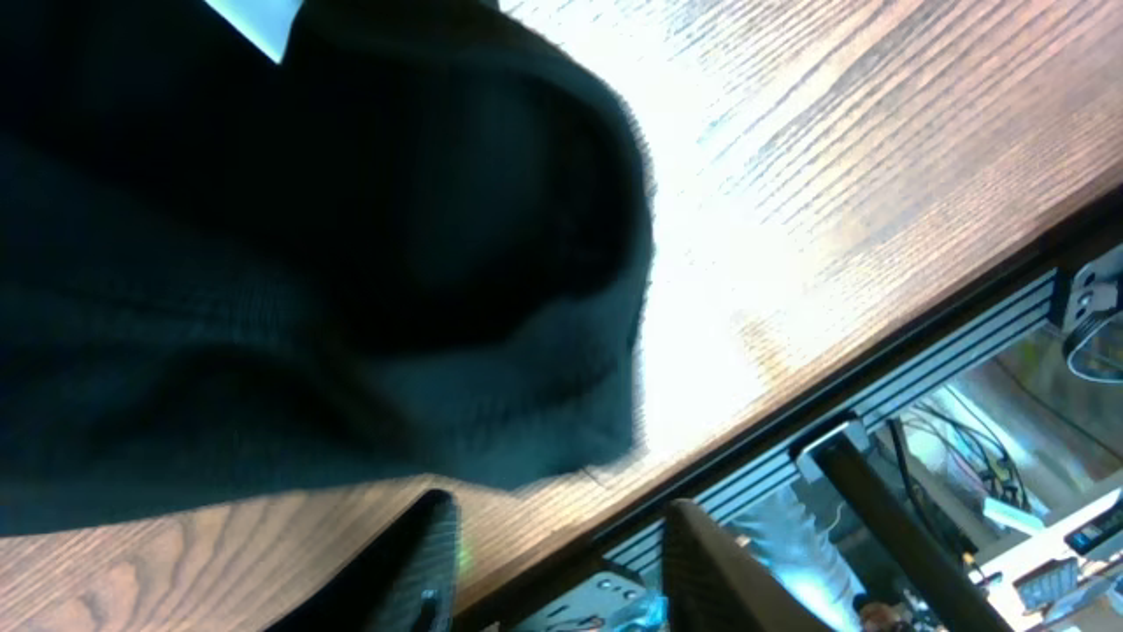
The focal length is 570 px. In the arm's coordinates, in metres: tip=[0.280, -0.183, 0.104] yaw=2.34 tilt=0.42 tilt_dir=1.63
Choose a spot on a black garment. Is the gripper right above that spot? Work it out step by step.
Black garment: pixel (325, 237)
Going straight down, the gripper lands at: (454, 224)
Error right in the image ≈ -0.034 m
Error up in the image ≈ -0.001 m
Image right, in the arm's axes = (cos(yaw), sin(yaw)) = (cos(2.34), sin(2.34)) = (-0.696, 0.718)
Image up, in the arm's axes = (-sin(yaw), cos(yaw)) = (-0.718, -0.696)
Move = error right × image right + error up × image up = -0.034 × (-0.696, 0.718) + (-0.001) × (-0.718, -0.696) = (0.024, -0.024) m
New position = tip + move = (0.280, -0.183) + (0.024, -0.024) = (0.304, -0.207) m
Distance to move = √(0.024² + (-0.024)²) = 0.034 m
Lined up (within 0.02 m)? 0.034 ≥ 0.02, so no
